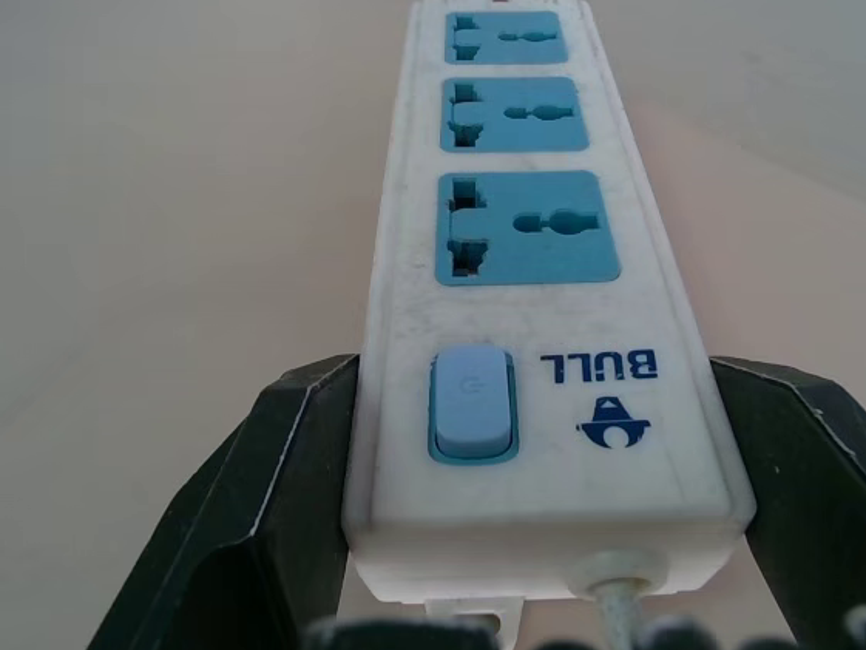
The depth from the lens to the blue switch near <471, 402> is 8 centimetres.
